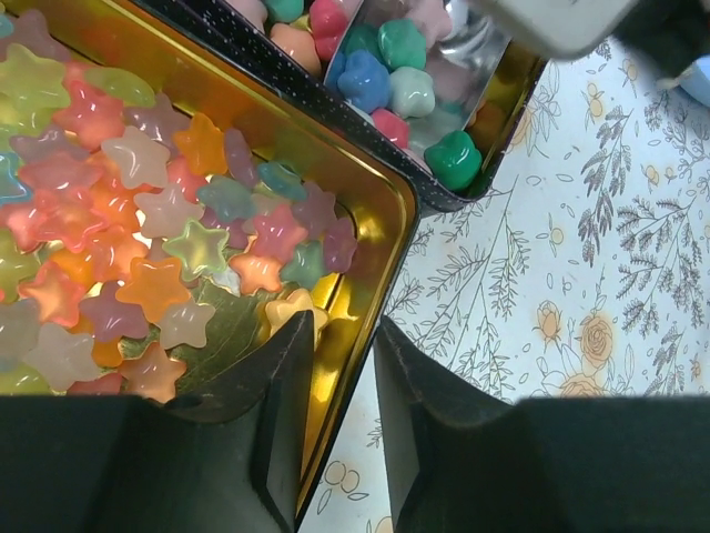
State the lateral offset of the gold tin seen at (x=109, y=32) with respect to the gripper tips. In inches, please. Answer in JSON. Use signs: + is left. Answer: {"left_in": 2.7}
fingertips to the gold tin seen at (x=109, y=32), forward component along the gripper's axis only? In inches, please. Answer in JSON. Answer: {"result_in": 2.1}
